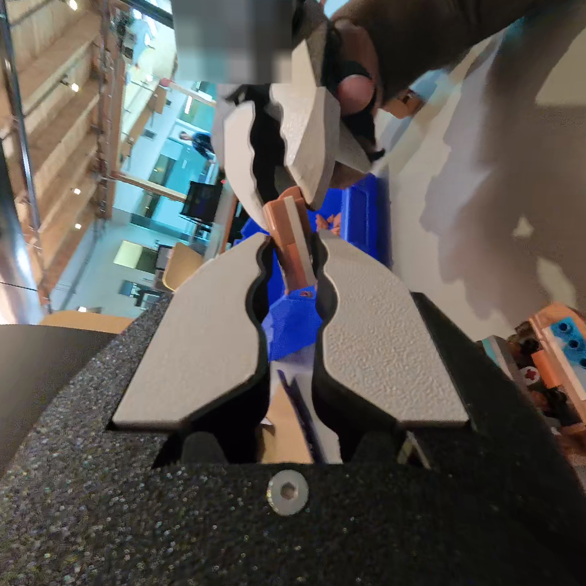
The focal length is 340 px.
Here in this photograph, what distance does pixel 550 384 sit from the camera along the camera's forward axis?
14.9 centimetres

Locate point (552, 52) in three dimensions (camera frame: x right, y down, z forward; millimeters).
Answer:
(186, -173, 227)

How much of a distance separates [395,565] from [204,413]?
0.04 meters

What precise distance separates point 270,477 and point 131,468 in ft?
0.08

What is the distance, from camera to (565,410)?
0.14 metres

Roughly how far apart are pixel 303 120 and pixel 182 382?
0.412 ft

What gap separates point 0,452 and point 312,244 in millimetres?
622

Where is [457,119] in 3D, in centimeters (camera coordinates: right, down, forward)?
(15.4, -16.4, 30.2)

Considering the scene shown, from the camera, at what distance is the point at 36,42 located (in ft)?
13.14

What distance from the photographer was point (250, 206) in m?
0.17

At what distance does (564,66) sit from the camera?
217mm

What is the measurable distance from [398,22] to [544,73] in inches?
4.44

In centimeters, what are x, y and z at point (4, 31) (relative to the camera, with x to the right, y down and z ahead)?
(-260.3, -237.2, 283.9)

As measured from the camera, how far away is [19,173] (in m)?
4.46

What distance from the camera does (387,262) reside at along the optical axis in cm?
34.4

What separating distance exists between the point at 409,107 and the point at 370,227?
146mm

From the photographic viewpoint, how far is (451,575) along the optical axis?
4.6cm

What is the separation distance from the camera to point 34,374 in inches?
22.19
